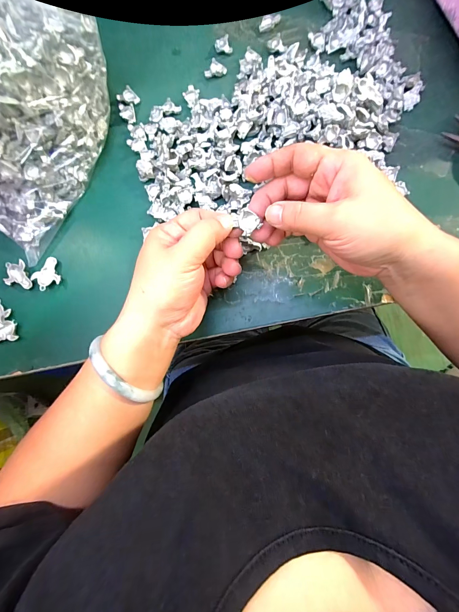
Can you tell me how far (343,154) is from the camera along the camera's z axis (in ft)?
0.632

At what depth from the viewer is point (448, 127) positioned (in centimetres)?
29.4

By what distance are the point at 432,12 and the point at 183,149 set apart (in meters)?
0.306

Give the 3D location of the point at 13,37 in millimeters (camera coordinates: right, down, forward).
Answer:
(-173, -214, 233)

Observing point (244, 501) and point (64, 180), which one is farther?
point (64, 180)

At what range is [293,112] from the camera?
0.289m

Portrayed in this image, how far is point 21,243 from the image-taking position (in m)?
0.315

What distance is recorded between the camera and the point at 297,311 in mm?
286

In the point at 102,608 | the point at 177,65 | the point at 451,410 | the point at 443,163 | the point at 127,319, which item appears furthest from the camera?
the point at 177,65

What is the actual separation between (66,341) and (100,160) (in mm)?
204

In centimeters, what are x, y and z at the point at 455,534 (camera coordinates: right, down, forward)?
(9.3, 9.4, 12.0)

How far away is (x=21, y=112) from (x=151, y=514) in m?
0.332

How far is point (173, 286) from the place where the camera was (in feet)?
0.654

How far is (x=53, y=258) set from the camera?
31.2 cm

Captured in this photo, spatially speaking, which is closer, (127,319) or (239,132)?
(127,319)

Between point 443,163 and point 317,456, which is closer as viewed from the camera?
point 317,456

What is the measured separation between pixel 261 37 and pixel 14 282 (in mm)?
387

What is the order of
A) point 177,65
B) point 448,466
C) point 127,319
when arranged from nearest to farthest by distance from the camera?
point 448,466 → point 127,319 → point 177,65

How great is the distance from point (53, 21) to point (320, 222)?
279mm

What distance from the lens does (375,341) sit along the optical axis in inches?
16.71

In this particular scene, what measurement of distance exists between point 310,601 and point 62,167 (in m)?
0.378

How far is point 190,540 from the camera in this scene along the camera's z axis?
131 mm

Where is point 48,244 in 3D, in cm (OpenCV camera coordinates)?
(-19.8, -6.8, 32.0)
